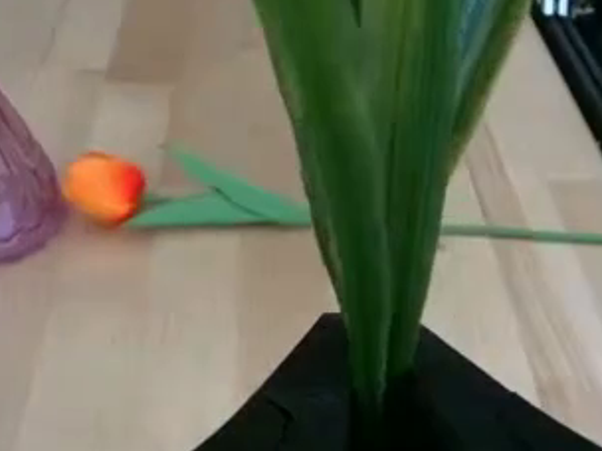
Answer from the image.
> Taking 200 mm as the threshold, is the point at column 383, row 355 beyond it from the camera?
No
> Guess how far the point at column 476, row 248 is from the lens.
Around 36 cm.
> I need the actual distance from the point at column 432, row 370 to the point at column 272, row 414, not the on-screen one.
I get 2 cm.
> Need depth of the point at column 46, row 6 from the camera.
That's 50 cm.
